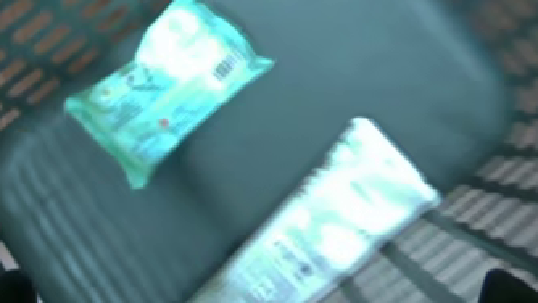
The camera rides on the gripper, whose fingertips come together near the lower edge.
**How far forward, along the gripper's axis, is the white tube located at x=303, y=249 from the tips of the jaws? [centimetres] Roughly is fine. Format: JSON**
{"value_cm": 20}

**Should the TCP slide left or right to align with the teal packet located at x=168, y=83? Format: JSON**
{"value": "left"}

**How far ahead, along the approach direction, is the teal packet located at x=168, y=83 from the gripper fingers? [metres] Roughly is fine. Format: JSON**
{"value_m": 0.27}

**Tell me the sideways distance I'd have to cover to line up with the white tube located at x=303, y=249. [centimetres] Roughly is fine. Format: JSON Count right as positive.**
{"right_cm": 4}

